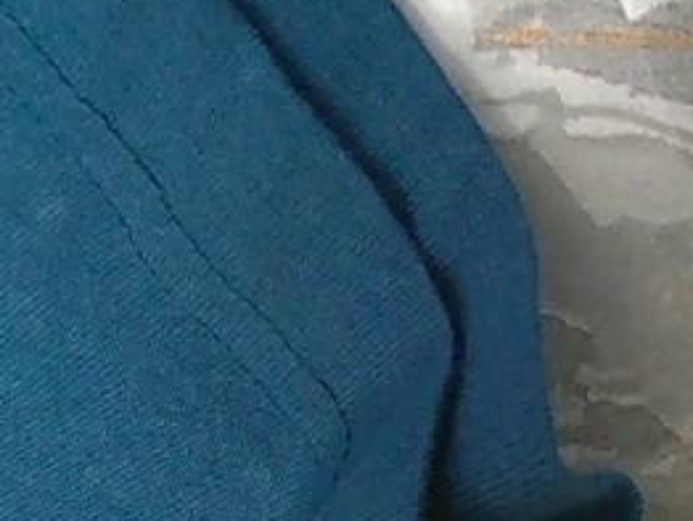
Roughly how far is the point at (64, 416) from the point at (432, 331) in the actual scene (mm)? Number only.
47
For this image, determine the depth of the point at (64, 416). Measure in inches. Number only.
4.8
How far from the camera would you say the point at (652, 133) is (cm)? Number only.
9.0
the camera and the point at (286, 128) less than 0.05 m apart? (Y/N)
N
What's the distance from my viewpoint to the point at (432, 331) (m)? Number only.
0.100
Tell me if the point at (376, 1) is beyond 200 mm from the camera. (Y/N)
N
